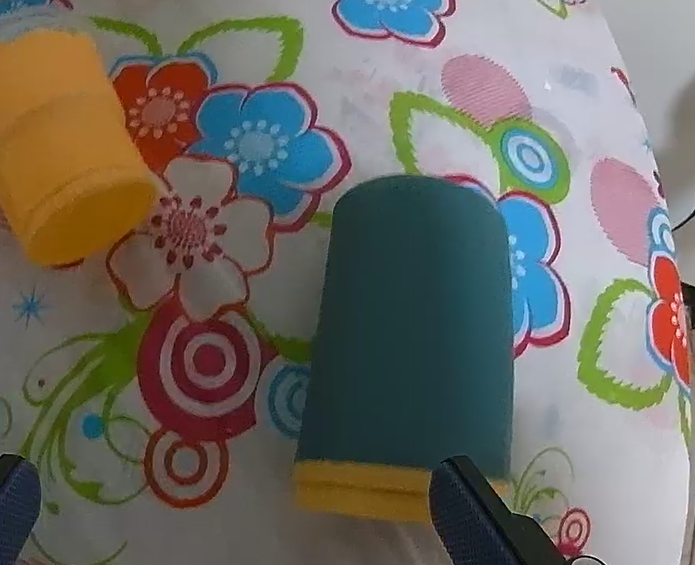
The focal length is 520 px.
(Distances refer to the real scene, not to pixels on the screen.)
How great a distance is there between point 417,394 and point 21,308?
150 mm

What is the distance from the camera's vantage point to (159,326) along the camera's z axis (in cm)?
18.0

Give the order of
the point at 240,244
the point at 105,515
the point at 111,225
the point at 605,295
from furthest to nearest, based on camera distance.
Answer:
the point at 605,295 > the point at 240,244 > the point at 111,225 > the point at 105,515

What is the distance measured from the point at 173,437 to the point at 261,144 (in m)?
0.128

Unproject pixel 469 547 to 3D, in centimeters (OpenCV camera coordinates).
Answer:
(2.8, 5.4, 9.6)

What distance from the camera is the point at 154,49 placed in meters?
0.231

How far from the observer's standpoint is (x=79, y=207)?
14.9cm

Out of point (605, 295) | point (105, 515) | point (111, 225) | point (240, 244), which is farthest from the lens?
point (605, 295)

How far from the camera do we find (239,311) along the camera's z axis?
0.618 feet

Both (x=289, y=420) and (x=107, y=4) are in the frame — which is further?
(x=107, y=4)

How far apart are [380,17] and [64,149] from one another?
199 mm

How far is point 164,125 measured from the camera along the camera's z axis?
214 mm

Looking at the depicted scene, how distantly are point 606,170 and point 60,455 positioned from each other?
297 mm

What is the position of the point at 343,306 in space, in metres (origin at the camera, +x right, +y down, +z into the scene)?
(-0.001, 0.007, 0.156)

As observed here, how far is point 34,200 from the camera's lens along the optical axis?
0.462ft

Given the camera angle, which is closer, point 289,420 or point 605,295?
point 289,420

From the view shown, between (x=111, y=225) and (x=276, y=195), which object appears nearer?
(x=111, y=225)

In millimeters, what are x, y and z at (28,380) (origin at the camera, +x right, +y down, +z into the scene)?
(-117, 36, 162)

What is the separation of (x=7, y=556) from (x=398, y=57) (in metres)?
0.269

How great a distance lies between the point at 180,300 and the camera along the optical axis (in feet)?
0.609

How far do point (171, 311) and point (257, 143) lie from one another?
0.085m

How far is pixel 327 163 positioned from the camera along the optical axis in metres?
0.221

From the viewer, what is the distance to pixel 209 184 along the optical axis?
206mm
